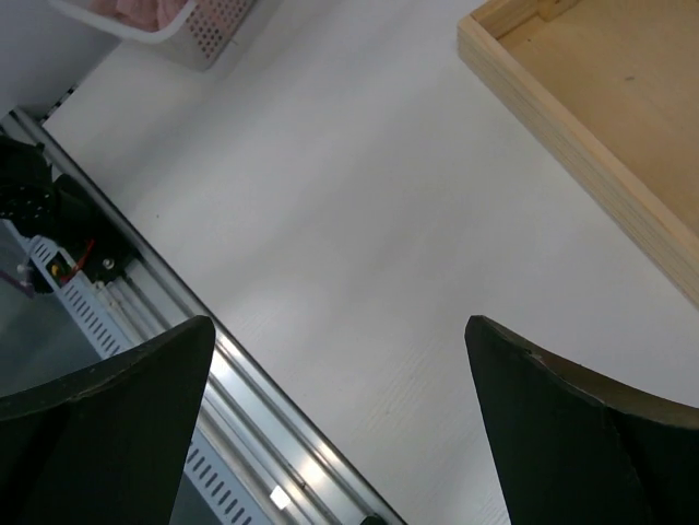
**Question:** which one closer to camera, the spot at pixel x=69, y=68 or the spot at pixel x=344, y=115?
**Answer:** the spot at pixel x=344, y=115

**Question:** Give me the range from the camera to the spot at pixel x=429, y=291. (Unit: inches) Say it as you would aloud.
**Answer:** seventeen inches

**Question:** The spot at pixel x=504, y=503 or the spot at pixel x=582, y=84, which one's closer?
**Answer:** the spot at pixel x=504, y=503

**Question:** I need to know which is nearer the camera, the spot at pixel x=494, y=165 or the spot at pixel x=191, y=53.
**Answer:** the spot at pixel x=494, y=165

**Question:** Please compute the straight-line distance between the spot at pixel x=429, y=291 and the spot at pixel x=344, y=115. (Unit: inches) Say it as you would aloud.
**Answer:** ten inches

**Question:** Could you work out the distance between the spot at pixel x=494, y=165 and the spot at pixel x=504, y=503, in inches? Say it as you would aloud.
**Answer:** thirteen inches

